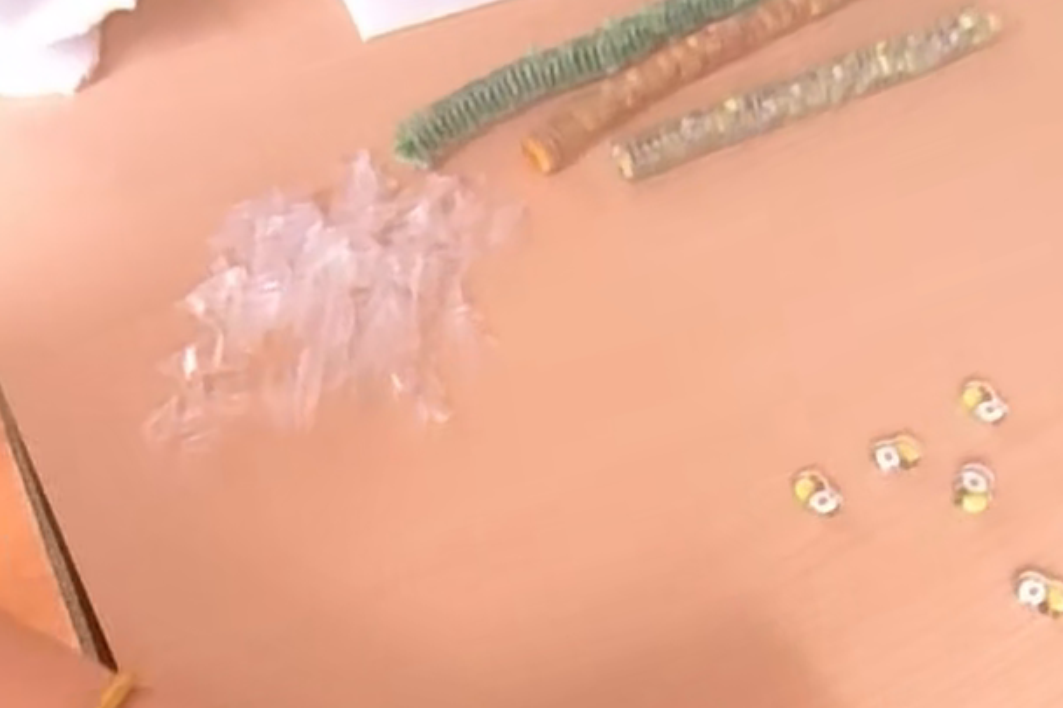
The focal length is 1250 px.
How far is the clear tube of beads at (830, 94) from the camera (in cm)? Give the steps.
Endpoints: (617, 165), (1000, 23)
Physical size ≈ 15.2 cm
Size in the image = √((1000 − 617)² + (165 − 23)²) = 408 px
Depth = focal length × physical size / size in the image = 1250 × 15.2 / 408 = 46.6 cm
